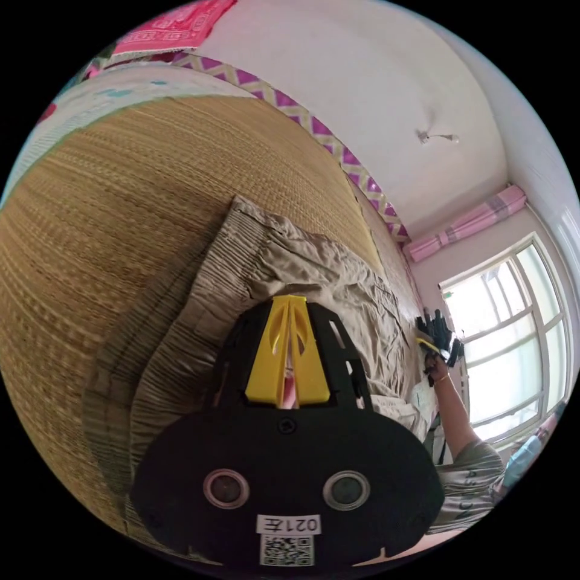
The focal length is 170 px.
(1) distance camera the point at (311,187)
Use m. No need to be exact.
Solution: 0.48 m
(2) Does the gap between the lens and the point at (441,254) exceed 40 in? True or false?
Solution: True
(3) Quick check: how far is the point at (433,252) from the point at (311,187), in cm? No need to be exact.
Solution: 244 cm
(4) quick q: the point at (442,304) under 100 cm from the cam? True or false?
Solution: False
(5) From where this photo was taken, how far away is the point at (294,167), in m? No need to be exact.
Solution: 0.46 m
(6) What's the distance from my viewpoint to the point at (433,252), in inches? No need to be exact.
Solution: 75 in
